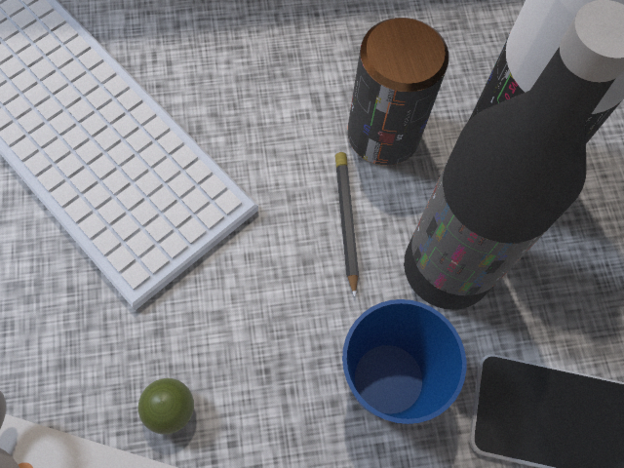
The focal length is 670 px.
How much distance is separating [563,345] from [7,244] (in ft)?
1.507

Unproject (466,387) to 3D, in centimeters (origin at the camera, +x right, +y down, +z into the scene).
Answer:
(12.0, 12.0, 52.1)

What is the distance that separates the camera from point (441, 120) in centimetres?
61.1

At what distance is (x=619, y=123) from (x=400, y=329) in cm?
30.3

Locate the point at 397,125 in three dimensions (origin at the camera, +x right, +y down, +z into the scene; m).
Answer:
(0.067, -0.085, 0.525)

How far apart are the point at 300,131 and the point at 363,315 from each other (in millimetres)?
211

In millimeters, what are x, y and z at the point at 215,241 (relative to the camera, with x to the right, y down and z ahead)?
(-79, 6, 550)

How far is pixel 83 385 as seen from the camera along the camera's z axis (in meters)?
0.511

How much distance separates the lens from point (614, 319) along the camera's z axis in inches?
21.49

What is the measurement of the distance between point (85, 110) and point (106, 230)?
11.6cm

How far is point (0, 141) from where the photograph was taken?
571 millimetres

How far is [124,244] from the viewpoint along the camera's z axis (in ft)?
1.773

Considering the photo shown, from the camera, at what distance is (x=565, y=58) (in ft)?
0.954

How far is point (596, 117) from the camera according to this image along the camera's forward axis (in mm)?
442

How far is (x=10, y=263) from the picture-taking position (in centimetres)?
54.6

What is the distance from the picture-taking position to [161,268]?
534mm

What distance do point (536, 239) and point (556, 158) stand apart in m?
0.086

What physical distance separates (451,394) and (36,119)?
1.346 ft
